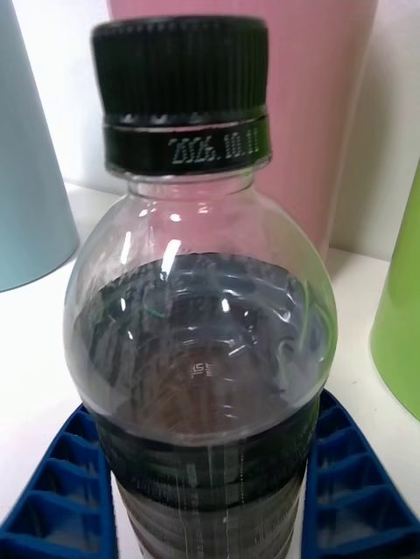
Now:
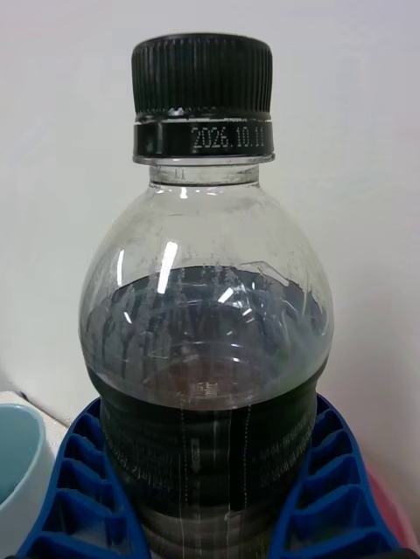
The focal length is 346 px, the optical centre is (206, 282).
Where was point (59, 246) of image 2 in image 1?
out of view
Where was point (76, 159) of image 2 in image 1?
out of view
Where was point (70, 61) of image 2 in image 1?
out of view
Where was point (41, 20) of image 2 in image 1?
out of view
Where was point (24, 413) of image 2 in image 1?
out of view
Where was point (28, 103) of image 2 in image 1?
out of view
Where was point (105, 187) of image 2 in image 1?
out of view
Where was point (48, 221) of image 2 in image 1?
out of view
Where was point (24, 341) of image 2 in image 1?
out of view
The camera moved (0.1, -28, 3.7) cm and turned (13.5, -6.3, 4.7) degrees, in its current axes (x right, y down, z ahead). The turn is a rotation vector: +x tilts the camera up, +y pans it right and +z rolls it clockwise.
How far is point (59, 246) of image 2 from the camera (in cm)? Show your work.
In image 1: out of view, so can't triangulate
Depth by eye ~ 36.1 cm
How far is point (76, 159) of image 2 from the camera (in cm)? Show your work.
In image 1: out of view, so can't triangulate
Depth by eye ~ 28.7 cm
